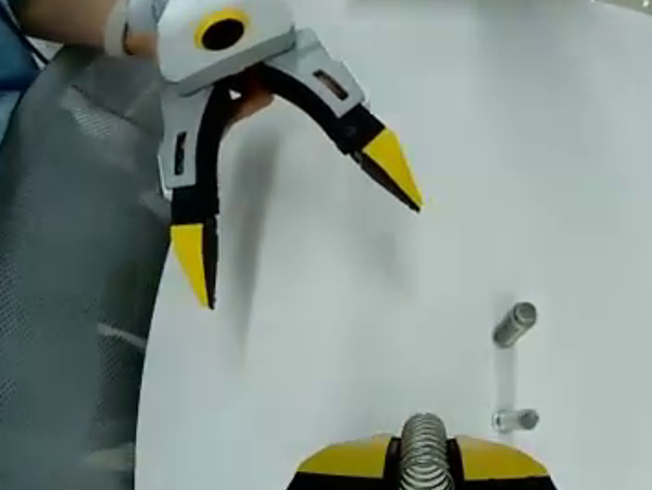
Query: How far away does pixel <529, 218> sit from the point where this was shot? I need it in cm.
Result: That's 27cm.
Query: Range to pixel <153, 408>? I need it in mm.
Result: 261mm.
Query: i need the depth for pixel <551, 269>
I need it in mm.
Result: The camera is 244mm from pixel <551, 269>.
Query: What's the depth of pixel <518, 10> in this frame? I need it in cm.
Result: That's 40cm.
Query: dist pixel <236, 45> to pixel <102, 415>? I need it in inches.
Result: About 11in.
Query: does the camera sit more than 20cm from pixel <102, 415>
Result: Yes
